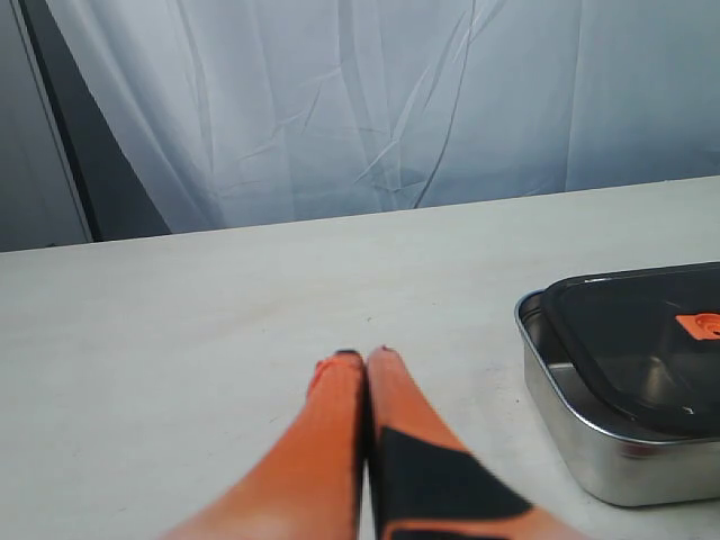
1. How far to the left or right of where the gripper is pointing is the lid? Use a full sentence.
Taken left-right from the claw, the lid is located 0.199 m right.
